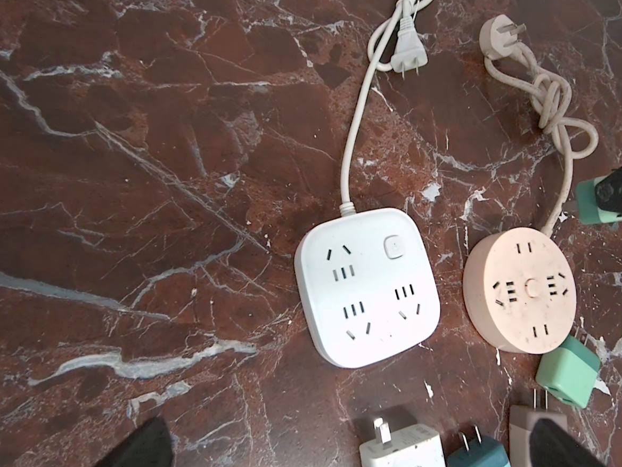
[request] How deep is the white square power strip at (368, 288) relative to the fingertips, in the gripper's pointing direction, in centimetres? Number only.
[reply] 15.3
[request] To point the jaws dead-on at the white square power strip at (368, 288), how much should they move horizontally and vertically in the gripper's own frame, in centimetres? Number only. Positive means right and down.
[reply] [+1.2, +5.8]
